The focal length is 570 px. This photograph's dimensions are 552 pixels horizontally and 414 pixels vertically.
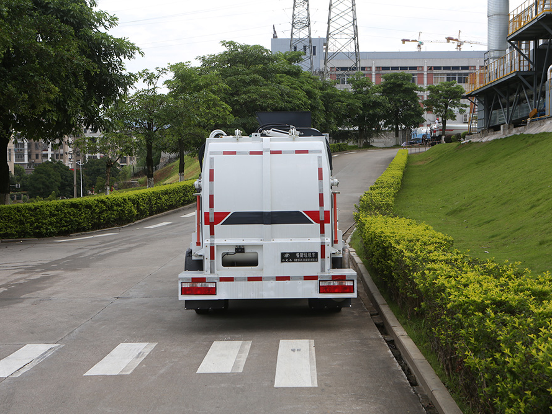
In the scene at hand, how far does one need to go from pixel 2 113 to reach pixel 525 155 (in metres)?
19.4

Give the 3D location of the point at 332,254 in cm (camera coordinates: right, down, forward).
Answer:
(86, 72, 863)

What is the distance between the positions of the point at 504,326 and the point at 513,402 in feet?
2.61

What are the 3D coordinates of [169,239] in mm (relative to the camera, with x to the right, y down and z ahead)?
(-3646, 1108, 19471)

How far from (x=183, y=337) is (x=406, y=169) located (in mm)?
31884

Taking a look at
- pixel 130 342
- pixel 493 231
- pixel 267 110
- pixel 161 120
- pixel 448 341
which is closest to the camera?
pixel 448 341

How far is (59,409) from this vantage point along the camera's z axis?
17.9 feet

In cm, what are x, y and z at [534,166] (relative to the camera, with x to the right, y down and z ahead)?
(899, -140, 1990)

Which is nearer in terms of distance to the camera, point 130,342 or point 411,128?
point 130,342

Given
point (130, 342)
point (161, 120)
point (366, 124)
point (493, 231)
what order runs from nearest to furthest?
point (130, 342)
point (493, 231)
point (161, 120)
point (366, 124)

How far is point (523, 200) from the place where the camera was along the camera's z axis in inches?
645

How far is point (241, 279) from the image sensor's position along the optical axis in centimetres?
810

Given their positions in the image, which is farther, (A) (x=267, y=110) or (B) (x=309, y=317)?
(A) (x=267, y=110)

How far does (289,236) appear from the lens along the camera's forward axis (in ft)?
26.7

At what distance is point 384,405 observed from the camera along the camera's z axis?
5.50 meters

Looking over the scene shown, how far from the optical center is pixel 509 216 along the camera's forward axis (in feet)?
51.5

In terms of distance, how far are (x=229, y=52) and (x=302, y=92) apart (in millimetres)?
7243

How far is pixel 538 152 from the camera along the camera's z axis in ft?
72.9

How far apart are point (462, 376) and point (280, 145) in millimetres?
4286

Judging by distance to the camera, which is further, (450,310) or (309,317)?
(309,317)

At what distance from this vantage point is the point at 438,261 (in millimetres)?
7422

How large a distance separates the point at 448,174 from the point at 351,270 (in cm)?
2312

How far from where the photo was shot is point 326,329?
8346 mm
